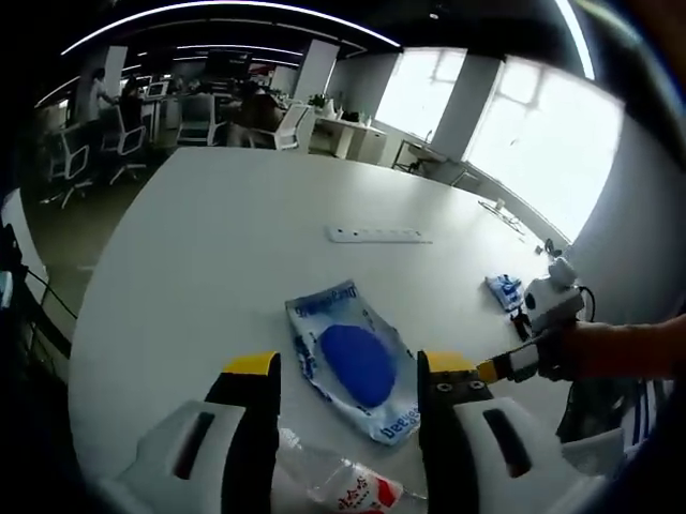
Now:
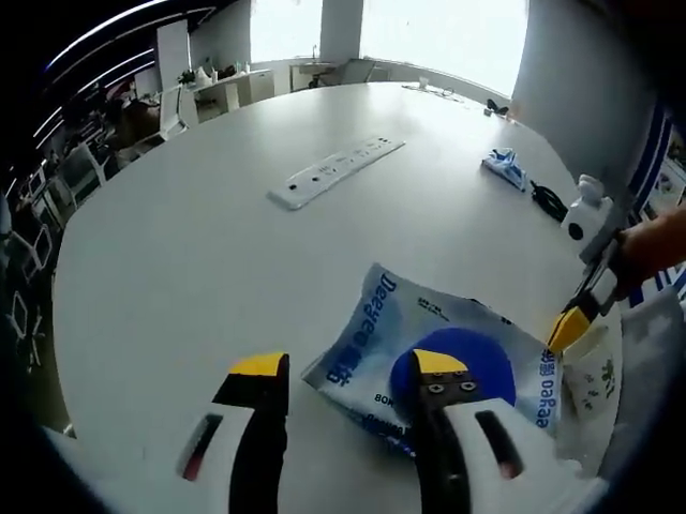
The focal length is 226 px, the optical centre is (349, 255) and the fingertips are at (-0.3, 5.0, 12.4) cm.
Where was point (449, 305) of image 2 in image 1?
[379, 323]
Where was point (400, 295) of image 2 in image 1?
[354, 301]
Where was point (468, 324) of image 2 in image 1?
[384, 340]
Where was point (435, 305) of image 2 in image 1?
[370, 318]
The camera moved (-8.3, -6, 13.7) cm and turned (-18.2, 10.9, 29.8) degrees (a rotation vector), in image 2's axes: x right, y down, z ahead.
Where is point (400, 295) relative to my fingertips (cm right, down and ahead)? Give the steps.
Match in image 1: (354, 301)
Lens distortion: small
Corrected for the turn = (354, 301) rotated by (18.2, -10.9, -29.8) degrees = (316, 234)
Disparity in x = 316 - 400 = -84 px
Pixels from centre = 316 - 349 = -33 px
Depth = (focal length * move right - pixels from centre * move ahead) / disparity = (226 * (-8.3) - (-33) * 13.7) / (-84) = (-1875.8 - (-452.1)) / (-84) = -1423.7 / (-84) = 16.9 cm
Right of the camera ~ 4.0 cm
Down from the camera ~ 3.1 cm
From the fingertips = (right, down, depth) - fingertips = (4.0, 3.1, 16.9) - (-0.3, 5.0, 12.4) = (4.3, -1.9, 4.5) cm
Between the fingers? no
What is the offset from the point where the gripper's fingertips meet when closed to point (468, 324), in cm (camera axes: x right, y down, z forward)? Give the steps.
Match in image 1: (384, 340)
Lens distortion: too large to triangulate
Estimated depth ~ 16.4 cm
Right of the camera ~ 10.1 cm
Down from the camera ~ 5.9 cm
From the fingertips = (right, down, depth) - fingertips = (10.1, 5.9, 16.4) - (-0.3, 5.0, 12.4) = (10.4, 0.9, 4.0) cm
Between the fingers? no
